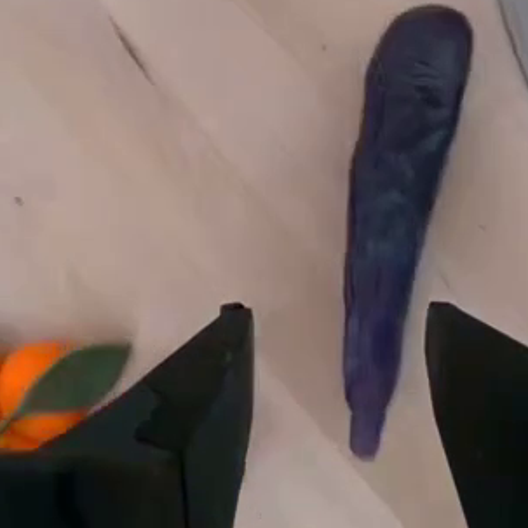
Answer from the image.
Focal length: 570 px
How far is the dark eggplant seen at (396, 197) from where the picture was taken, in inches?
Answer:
7.5 in
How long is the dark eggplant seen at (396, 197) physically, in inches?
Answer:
5.7 in
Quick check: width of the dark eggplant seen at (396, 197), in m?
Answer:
0.028 m
